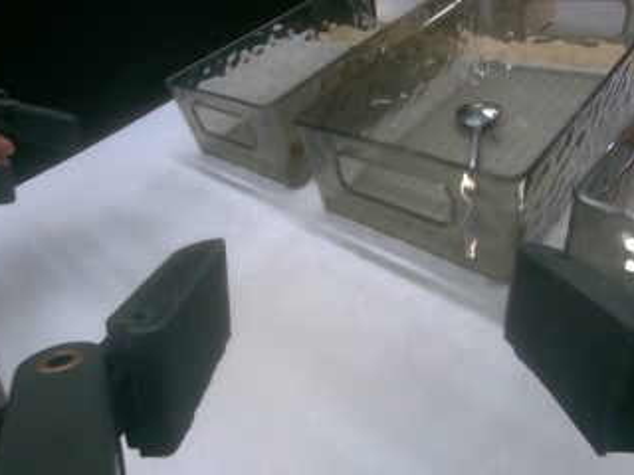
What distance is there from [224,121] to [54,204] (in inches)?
8.32

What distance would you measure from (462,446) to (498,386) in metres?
0.034

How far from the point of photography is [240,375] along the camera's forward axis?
0.242m

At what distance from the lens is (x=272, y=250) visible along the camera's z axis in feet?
1.021

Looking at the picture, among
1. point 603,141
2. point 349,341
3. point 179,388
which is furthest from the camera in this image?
point 603,141

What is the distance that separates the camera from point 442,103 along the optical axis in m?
0.395

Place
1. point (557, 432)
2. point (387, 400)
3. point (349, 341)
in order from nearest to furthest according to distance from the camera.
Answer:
point (557, 432), point (387, 400), point (349, 341)

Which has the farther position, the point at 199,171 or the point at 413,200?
the point at 199,171

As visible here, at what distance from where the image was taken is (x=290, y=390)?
0.227m

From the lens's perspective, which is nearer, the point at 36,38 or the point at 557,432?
the point at 557,432

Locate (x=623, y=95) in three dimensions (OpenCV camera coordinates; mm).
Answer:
(195, -90, 268)

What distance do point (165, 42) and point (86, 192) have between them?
49.5 centimetres

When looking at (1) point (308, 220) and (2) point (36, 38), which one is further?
(2) point (36, 38)

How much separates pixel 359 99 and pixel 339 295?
149mm

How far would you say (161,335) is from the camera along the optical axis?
2.56 inches

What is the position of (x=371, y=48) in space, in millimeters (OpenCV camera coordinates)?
(45, -157, 355)

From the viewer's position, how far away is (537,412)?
0.189 m

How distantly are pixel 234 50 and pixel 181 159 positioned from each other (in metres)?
0.123

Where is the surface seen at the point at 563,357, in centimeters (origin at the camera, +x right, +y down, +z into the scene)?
(4.5, 2.2, 7.7)

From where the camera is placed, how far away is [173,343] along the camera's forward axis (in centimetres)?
6.9

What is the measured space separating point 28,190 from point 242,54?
27.7 centimetres

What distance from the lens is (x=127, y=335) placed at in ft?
0.210

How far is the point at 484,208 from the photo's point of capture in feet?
0.695
